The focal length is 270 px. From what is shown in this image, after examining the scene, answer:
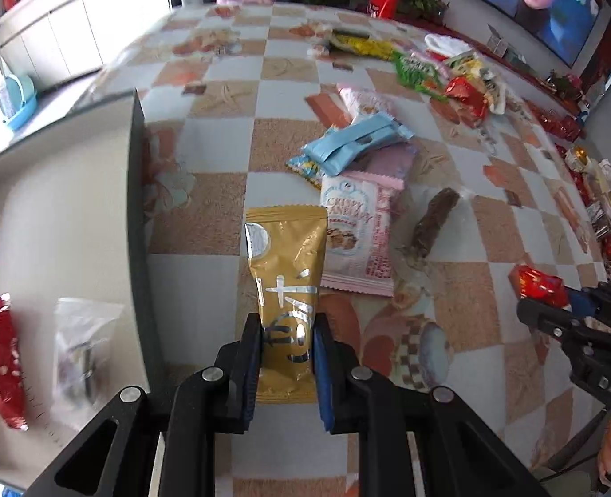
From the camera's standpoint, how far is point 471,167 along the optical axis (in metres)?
0.230

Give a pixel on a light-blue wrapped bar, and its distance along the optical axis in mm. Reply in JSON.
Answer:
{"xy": [355, 145], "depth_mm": 178}

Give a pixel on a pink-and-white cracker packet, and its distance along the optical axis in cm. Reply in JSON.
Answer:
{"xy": [359, 235], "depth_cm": 15.7}

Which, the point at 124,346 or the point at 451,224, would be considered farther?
the point at 451,224

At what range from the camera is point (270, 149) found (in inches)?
7.88

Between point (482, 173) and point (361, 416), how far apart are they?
26.4cm

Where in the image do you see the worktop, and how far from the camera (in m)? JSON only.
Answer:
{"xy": [211, 212], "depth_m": 0.170}

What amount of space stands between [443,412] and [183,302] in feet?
0.455

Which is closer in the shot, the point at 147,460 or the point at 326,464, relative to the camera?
the point at 147,460

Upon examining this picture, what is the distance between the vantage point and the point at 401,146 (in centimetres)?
20.4

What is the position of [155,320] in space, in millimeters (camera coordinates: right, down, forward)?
(-85, 41, 136)

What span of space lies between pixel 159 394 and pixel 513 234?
11.22 inches

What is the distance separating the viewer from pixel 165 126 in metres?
0.200

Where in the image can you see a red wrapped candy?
(6,359)

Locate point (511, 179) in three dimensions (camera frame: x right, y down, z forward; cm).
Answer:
(23.7, -7.9, 23.9)

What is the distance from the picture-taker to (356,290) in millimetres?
156

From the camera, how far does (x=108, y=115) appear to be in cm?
17.1

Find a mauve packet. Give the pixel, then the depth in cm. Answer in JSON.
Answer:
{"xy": [390, 164], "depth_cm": 19.1}

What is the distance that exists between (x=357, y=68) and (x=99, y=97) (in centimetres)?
31.3

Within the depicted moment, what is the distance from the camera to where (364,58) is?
29.9 centimetres

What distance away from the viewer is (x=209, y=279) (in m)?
0.152

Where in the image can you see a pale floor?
[70, 90]
